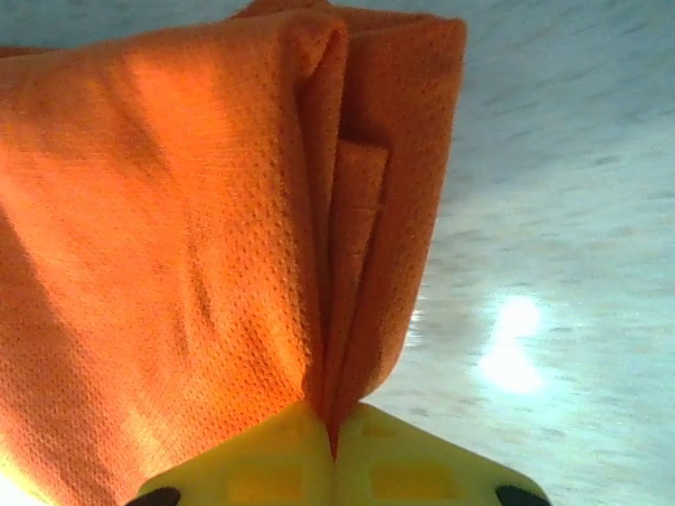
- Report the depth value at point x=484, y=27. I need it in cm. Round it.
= 14
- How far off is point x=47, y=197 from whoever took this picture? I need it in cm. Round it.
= 14
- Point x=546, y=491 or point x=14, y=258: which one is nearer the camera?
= point x=14, y=258
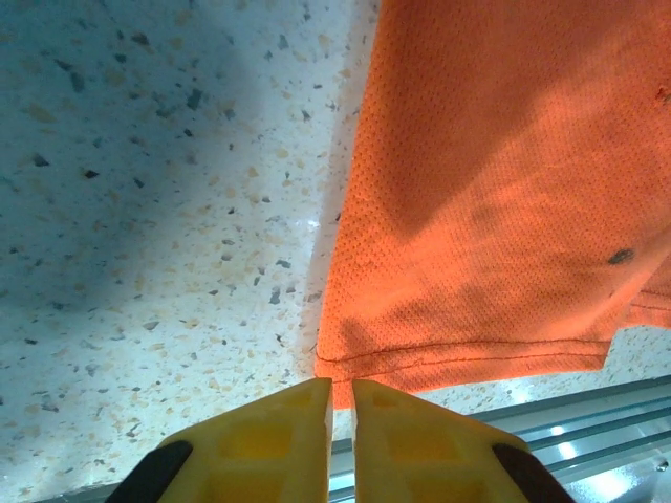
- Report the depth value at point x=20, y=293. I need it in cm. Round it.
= 9
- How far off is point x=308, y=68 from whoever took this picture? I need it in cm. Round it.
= 9
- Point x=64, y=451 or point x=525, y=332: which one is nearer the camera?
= point x=64, y=451
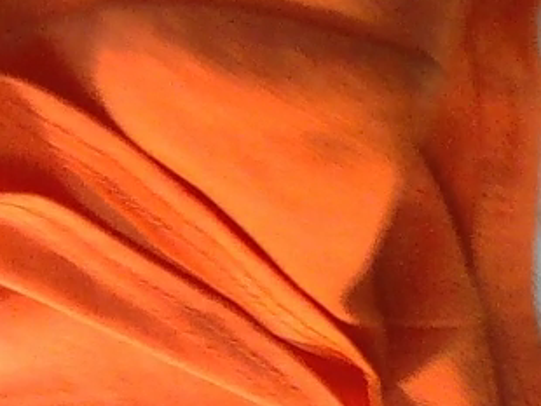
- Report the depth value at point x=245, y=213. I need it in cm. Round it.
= 14
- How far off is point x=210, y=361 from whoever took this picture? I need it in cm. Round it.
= 17
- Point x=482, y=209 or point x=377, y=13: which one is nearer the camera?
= point x=377, y=13
